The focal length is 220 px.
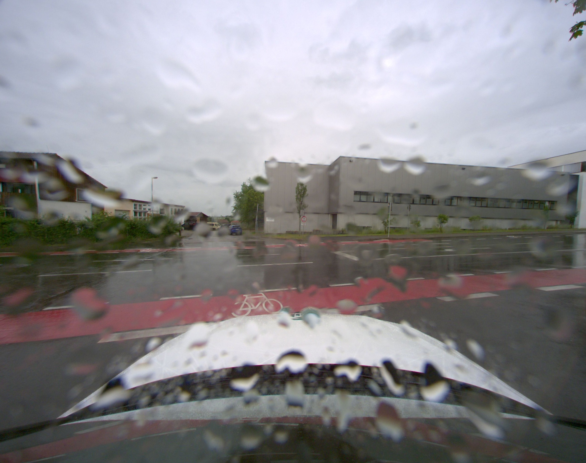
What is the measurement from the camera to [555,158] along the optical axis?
38771mm

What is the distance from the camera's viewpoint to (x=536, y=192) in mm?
33411

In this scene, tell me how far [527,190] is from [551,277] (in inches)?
1518

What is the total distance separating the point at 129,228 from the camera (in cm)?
1953

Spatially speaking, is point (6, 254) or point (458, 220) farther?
point (458, 220)

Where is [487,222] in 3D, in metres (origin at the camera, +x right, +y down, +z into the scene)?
(28.44, -1.10, 32.72)

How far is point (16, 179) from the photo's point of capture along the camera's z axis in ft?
71.5

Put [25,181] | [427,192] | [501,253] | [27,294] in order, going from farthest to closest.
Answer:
[427,192] > [25,181] > [501,253] > [27,294]

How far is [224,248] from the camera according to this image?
14663 millimetres

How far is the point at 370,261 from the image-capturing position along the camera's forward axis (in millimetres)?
9395

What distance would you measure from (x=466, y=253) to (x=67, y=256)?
26.0 meters

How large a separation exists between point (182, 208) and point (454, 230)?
51.4 m

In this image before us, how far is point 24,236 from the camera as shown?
14.8 meters

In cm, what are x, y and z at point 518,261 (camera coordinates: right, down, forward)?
(969, 135, 958)

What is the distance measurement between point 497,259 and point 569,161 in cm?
4748

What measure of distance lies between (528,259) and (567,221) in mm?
41524

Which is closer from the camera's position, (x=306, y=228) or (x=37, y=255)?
(x=37, y=255)

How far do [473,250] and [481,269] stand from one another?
5997mm

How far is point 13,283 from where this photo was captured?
48.0 feet

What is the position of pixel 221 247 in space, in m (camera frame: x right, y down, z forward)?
(-5.03, 1.17, 14.66)

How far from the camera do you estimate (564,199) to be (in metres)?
34.0

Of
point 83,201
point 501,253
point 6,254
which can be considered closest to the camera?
point 501,253

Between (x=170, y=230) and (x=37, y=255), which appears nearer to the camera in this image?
(x=37, y=255)
